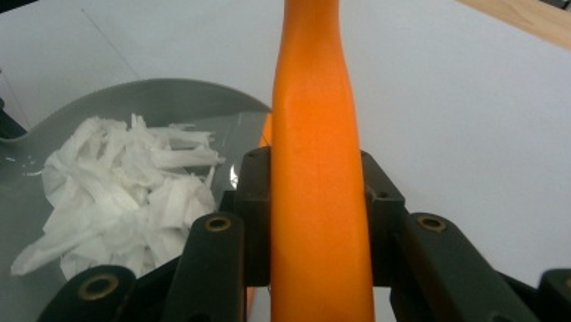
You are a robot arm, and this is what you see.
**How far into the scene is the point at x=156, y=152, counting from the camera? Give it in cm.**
20

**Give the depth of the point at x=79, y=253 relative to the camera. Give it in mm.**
171

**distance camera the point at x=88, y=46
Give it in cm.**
30

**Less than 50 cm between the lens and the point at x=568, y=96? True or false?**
True.

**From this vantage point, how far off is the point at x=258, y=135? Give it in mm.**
221

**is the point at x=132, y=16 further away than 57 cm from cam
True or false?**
False.

